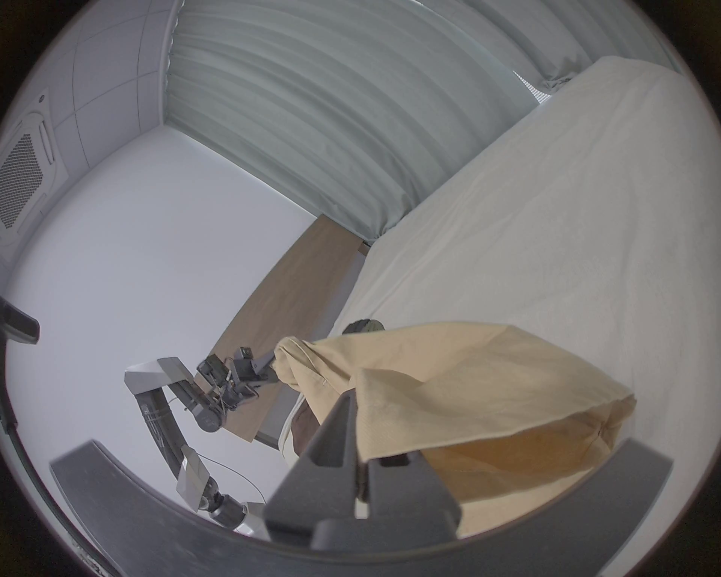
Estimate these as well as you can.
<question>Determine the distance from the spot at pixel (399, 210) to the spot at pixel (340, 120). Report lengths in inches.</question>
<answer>26.5 inches</answer>
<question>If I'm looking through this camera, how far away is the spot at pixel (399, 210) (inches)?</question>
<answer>48.4 inches</answer>
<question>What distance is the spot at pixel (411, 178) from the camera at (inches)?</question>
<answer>42.1 inches</answer>
